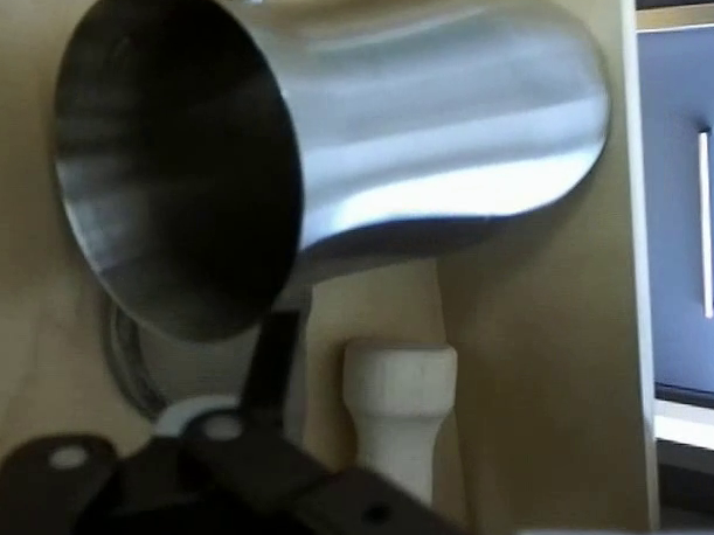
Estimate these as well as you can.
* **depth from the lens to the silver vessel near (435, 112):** 20 cm.
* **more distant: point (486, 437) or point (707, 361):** Point (707, 361).
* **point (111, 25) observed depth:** 19 cm.
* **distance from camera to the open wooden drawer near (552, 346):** 33 cm.
